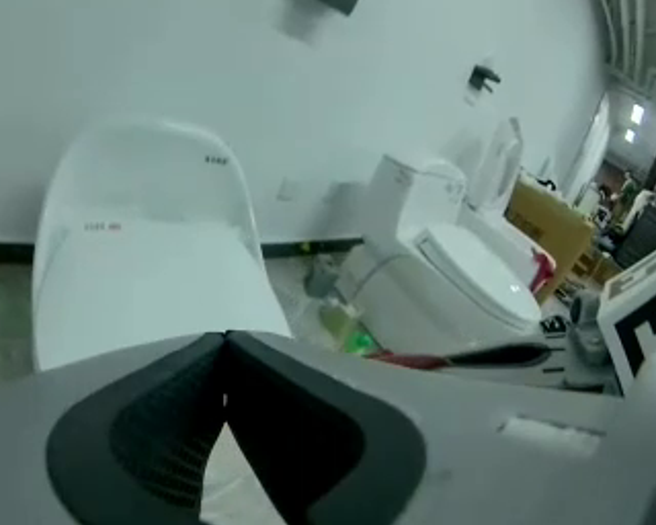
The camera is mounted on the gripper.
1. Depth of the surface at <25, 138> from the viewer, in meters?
0.483
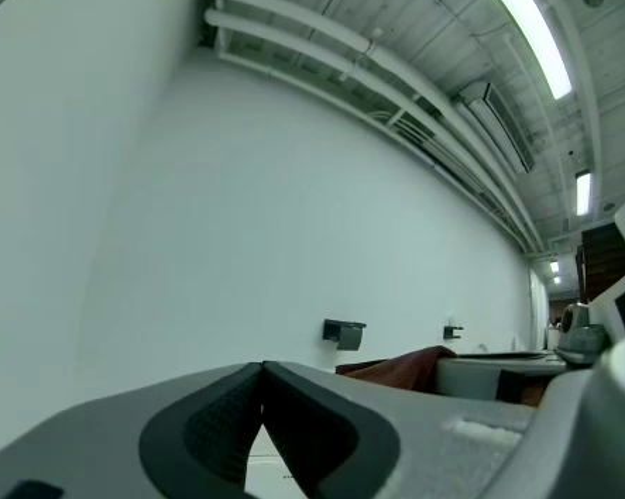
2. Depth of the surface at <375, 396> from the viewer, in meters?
0.074
